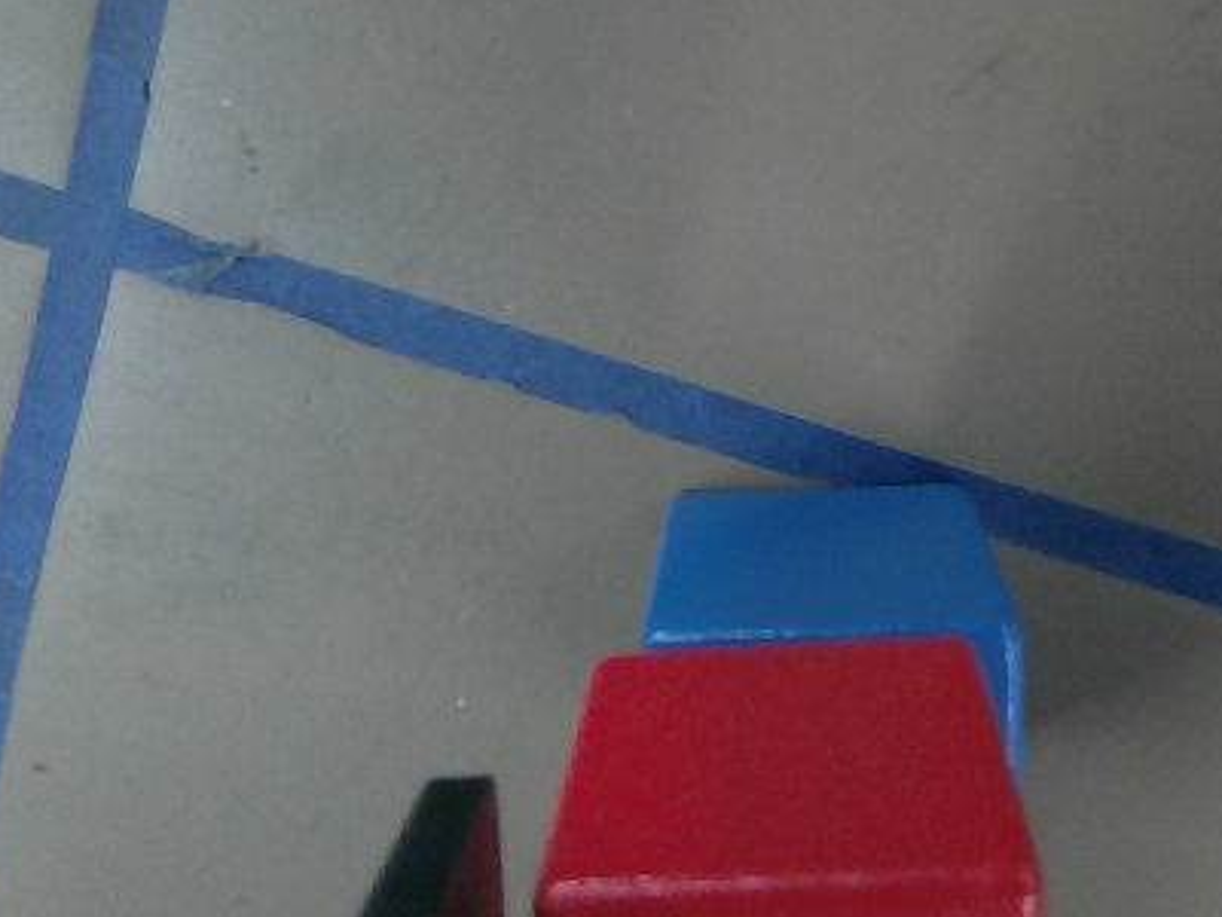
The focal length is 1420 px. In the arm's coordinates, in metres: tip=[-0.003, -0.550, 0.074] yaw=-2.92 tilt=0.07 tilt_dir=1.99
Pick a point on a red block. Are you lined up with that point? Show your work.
Red block: at (792, 857)
Spot straight below the gripper: (865, 817)
Gap right in the picture: about -0.009 m
Gap up in the picture: about 0.007 m, ignoring height (the point only appears below the landing spot because of the viewpoint)
Picture right, in the arm's axes = (cos(yaw), sin(yaw)) = (cos(-2.92), sin(-2.92)) = (-0.976, -0.220)
Picture up, in the arm's axes = (-sin(yaw), cos(yaw)) = (0.220, -0.976)
Move = gap right * picture right + gap up * picture up = -0.009 * (-0.976, -0.220) + 0.007 * (0.220, -0.976) = (0.010, -0.005) m
Goal = tip + move = (-0.003, -0.550) + (0.010, -0.005) = (0.007, -0.555) m
Length of the move = sqrt(0.010^2 + (-0.005)^2) = 0.011 m
Lined up (within 0.02 m)? 0.011 < 0.02, so yes
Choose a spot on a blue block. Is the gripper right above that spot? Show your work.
Blue block: at (826, 563)
Spot straight below the gripper: (865, 817)
Gap right in the picture: about -0.002 m
Gap up in the picture: about 0.015 m
Picture right, in the arm's axes = (cos(yaw), sin(yaw)) = (cos(-2.92), sin(-2.92)) = (-0.976, -0.220)
Picture up, in the arm's axes = (-sin(yaw), cos(yaw)) = (0.220, -0.976)
Move = gap right * picture right + gap up * picture up = -0.002 * (-0.976, -0.220) + 0.015 * (0.220, -0.976) = (0.005, -0.014) m
Goal = tip + move = (-0.003, -0.550) + (0.005, -0.014) = (0.002, -0.564) m
Length of the move = sqrt(0.005^2 + (-0.014)^2) = 0.015 m
Lined up (within 0.02 m)? 0.015 < 0.02, so yes
